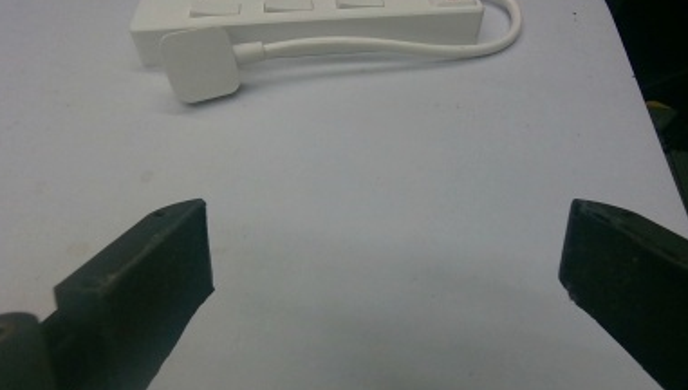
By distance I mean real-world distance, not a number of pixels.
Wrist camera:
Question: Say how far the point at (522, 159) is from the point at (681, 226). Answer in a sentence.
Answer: The distance of the point at (522, 159) from the point at (681, 226) is about 72 mm.

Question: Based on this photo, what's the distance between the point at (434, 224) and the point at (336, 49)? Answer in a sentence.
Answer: The 3D distance between the point at (434, 224) and the point at (336, 49) comes to 123 mm.

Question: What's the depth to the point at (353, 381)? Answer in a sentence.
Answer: The point at (353, 381) appears at a camera distance of 131 mm.

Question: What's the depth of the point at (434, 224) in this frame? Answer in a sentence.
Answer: The distance between the lens and the point at (434, 224) is 171 mm.

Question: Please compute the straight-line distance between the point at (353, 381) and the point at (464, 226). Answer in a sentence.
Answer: In the real scene, the point at (353, 381) and the point at (464, 226) are separated by 80 mm, point to point.

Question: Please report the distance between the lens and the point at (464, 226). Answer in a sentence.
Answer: Measured from the camera, the point at (464, 226) is 171 mm away.

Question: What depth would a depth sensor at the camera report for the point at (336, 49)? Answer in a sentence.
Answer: Seen from the camera, the point at (336, 49) lies at a depth of 230 mm.

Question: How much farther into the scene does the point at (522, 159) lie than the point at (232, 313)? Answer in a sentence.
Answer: Along the depth axis, the point at (522, 159) lies beyond the point at (232, 313) by 51 mm.

